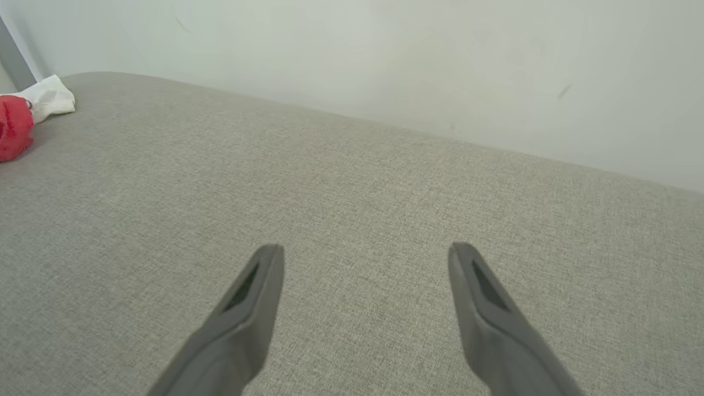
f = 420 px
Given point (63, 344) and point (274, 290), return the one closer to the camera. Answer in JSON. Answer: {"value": "point (274, 290)"}
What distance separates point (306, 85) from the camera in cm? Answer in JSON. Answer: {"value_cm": 59.5}
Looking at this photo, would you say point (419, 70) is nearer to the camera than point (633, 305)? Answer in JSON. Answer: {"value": false}
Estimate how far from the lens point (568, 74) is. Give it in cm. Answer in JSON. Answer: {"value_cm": 41.7}
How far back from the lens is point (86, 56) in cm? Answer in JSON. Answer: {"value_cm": 82.4}
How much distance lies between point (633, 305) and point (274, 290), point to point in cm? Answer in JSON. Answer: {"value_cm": 19.8}
